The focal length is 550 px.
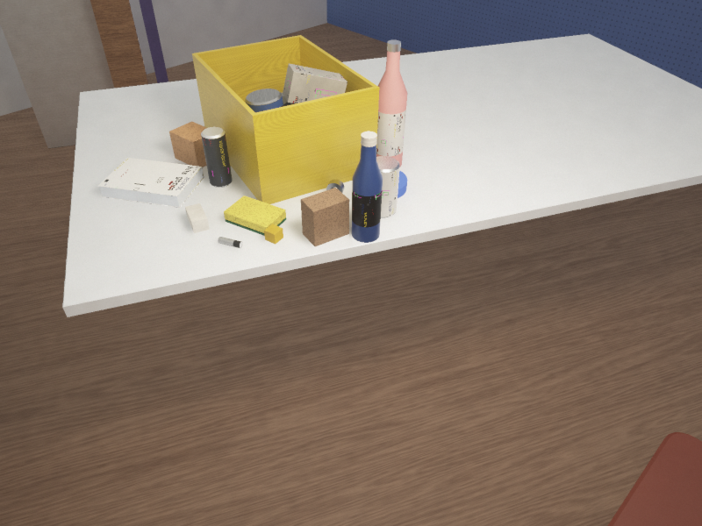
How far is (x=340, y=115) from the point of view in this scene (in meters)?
1.20

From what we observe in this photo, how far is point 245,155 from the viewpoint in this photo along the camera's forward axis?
48.61 inches

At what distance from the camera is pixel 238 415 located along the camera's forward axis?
5.242ft

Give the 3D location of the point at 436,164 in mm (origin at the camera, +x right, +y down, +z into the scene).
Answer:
(218, -251, 1393)

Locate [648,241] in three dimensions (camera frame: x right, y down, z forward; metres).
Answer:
(1.224, -0.089, 2.256)

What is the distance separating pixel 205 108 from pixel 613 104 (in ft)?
3.98

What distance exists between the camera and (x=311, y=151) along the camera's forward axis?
1220mm

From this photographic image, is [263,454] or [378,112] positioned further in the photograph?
[263,454]

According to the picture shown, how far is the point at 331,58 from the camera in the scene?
134.8 centimetres

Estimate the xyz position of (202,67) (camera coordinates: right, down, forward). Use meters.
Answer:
(-0.358, -0.472, 1.317)

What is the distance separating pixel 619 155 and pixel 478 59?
0.74 m

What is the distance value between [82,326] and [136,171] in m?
0.82

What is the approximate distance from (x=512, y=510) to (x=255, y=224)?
96.7 cm

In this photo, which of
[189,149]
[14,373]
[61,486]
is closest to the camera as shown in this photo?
[189,149]

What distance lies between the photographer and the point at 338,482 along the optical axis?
1445mm

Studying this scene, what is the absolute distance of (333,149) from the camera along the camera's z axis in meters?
1.25

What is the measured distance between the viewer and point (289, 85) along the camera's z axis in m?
1.25

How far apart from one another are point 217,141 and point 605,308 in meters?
1.48

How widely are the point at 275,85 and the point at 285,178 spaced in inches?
16.58

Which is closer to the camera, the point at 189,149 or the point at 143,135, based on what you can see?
the point at 189,149

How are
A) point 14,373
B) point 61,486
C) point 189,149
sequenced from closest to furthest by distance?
1. point 189,149
2. point 61,486
3. point 14,373

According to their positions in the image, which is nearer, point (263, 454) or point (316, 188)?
point (316, 188)

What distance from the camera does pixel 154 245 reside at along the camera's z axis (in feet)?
3.71
